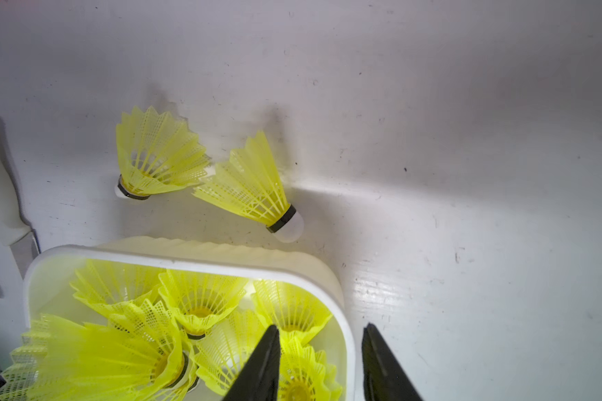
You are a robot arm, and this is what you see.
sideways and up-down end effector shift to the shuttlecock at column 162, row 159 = Left by 12.2 centimeters and up by 3.6 centimeters
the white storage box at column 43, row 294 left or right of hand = Left
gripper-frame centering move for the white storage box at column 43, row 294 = Left by 20.3 centimeters and down by 4.4 centimeters
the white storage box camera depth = 17.1 centimeters
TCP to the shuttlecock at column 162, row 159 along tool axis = 11.5 centimeters
